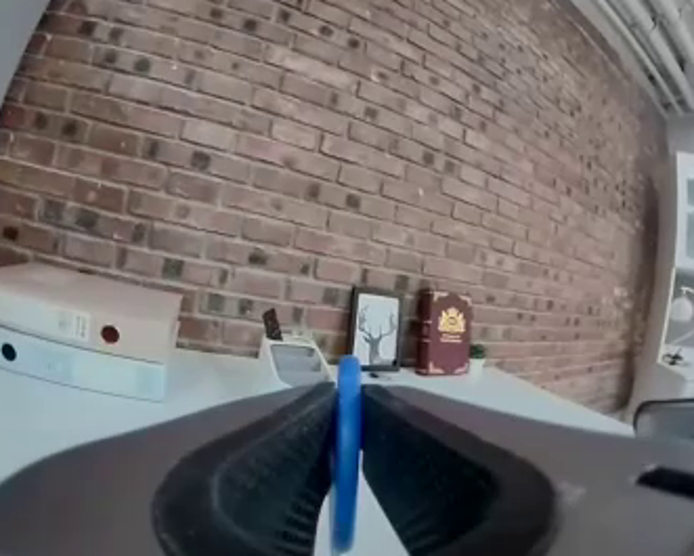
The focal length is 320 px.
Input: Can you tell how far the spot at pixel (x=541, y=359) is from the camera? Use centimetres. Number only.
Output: 117.9
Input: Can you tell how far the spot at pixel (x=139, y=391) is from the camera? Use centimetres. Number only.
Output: 41.4
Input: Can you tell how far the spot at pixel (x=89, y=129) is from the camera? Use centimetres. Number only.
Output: 50.9
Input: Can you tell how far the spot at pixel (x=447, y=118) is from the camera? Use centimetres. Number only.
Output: 84.7
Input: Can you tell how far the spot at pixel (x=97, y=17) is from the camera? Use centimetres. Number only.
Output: 45.6
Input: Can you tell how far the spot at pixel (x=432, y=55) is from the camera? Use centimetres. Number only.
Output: 80.1
